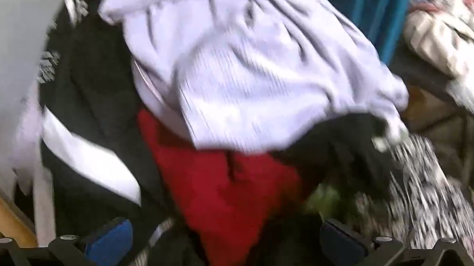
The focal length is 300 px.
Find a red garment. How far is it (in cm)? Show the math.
Location: (224, 195)
Edge pixels: (174, 199), (267, 153)
Size in the image = √((267 − 174)² + (199 − 153)²) = 104 px
Actual size ≈ 12.5 cm
Depth = focal length × actual size ÷ size in the image = 300 × 12.5 ÷ 104 = 36.1 cm
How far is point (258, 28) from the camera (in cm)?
27.9
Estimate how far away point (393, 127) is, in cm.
34.9
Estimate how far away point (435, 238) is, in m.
0.325
